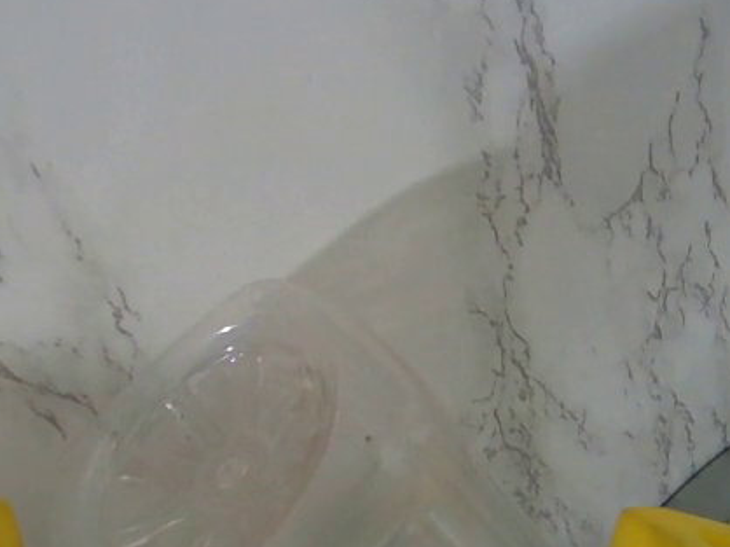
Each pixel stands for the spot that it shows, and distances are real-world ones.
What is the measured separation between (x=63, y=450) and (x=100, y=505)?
14 mm

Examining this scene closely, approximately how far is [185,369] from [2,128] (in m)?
0.054

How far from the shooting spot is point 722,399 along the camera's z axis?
216 millimetres

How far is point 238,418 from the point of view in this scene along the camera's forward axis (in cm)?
13.8

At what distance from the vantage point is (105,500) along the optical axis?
0.128 meters

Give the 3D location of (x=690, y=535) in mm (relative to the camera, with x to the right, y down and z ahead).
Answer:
(38, 31, 81)

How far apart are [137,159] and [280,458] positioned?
0.068m

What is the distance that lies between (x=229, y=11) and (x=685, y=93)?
0.117 metres

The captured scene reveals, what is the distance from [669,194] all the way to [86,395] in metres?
0.149

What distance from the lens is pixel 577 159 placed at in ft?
0.543

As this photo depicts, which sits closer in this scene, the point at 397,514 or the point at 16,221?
the point at 16,221

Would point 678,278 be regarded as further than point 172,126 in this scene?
Yes

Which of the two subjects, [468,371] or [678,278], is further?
[678,278]

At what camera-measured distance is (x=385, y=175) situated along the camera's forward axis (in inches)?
5.61

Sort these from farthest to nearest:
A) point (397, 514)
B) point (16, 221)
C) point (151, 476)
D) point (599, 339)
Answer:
1. point (599, 339)
2. point (397, 514)
3. point (151, 476)
4. point (16, 221)

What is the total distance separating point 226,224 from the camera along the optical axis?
129mm

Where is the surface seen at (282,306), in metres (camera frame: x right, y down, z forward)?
(-0.017, 0.007, 0.138)

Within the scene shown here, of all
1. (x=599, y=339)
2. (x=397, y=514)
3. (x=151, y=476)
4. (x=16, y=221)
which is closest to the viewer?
(x=16, y=221)

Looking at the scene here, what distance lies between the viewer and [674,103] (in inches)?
6.95

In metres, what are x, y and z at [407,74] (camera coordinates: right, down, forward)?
(0.008, -0.039, 0.140)

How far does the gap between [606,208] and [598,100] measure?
0.026 metres

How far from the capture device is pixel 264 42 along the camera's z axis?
0.125m

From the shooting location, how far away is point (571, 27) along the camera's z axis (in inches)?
6.15
